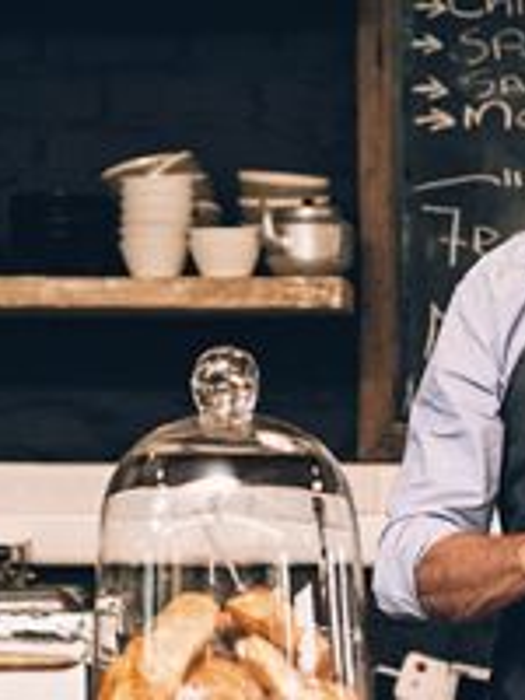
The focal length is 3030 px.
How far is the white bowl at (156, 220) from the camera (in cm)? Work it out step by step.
Endpoints: (119, 220), (193, 220)
Actual size ≈ 11.9 cm
Apparent size = 193 − 119 = 74 px
Distance from the camera = focal length × actual size / apparent size = 3030 × 11.9 / 74 = 487.3 cm
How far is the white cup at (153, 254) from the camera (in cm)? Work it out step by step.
Endpoints: (120, 254), (187, 254)
Actual size ≈ 10.8 cm
Apparent size = 187 − 120 = 67 px
Distance from the camera = focal length × actual size / apparent size = 3030 × 10.8 / 67 = 488.4 cm
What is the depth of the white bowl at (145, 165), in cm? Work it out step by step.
Endpoints: (101, 171), (201, 163)
Actual size ≈ 16.2 cm
Apparent size = √((201 − 101)² + (171 − 163)²) = 100 px
Distance from the camera = focal length × actual size / apparent size = 3030 × 16.2 / 100 = 490.9 cm
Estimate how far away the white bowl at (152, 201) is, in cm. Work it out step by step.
Endpoints: (119, 202), (195, 202)
Actual size ≈ 12.2 cm
Apparent size = 195 − 119 = 76 px
Distance from the camera = focal length × actual size / apparent size = 3030 × 12.2 / 76 = 486.4 cm
